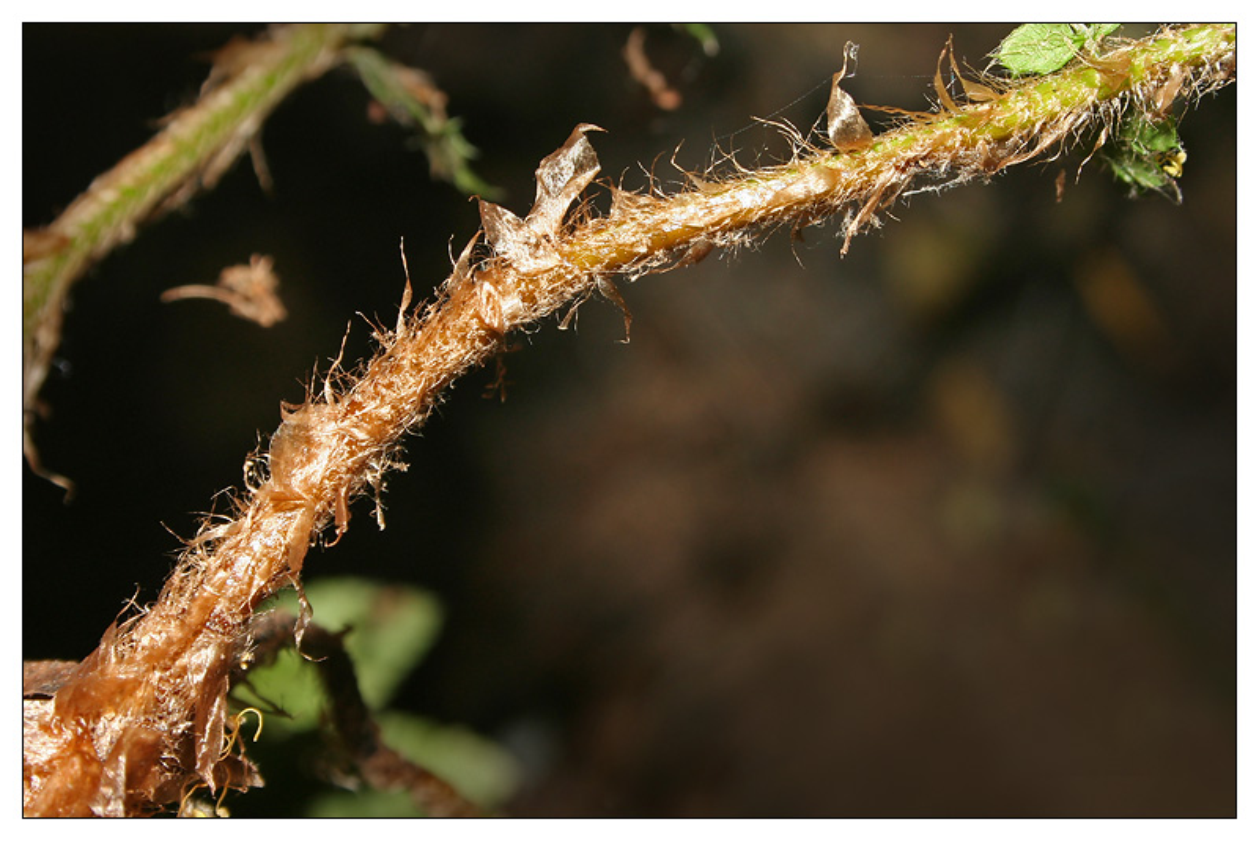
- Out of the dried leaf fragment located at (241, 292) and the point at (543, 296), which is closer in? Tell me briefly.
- Looks like the point at (543, 296).
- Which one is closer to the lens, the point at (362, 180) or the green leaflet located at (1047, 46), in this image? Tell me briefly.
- the green leaflet located at (1047, 46)
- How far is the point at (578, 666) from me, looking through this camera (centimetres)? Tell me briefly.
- Somewhere near 13.5 cm.
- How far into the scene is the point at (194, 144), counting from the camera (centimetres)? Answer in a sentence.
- It's roughly 8.2 cm from the lens.
